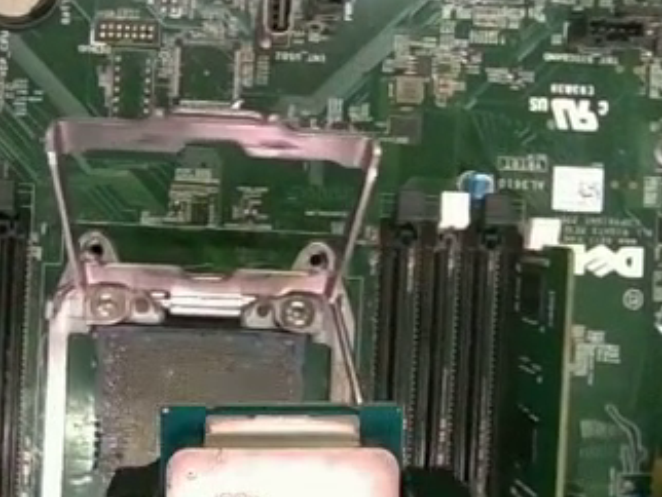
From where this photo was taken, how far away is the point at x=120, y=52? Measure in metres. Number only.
0.197

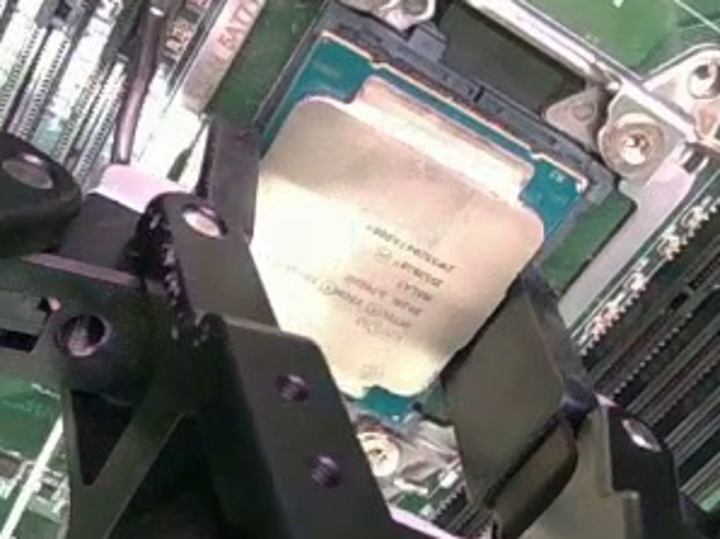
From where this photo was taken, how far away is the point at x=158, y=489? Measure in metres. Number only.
0.091

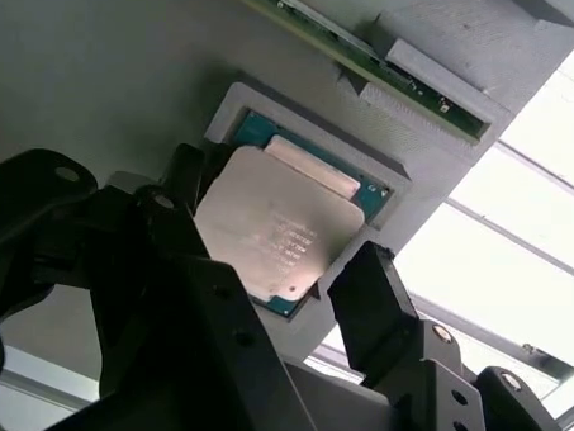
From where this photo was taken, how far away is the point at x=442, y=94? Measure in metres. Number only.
0.123

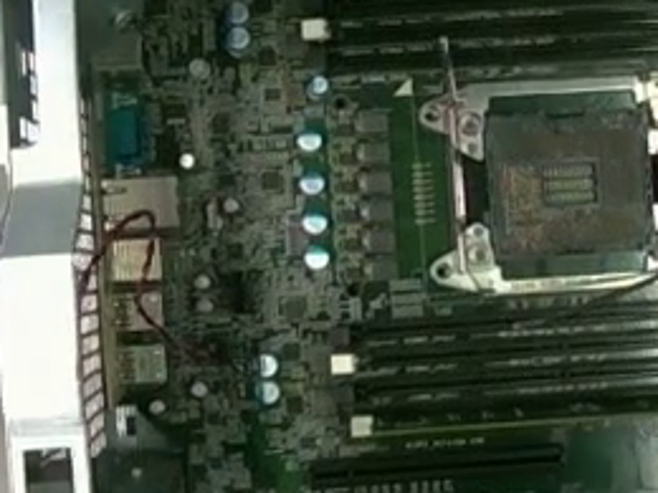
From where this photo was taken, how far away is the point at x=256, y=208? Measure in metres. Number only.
0.358

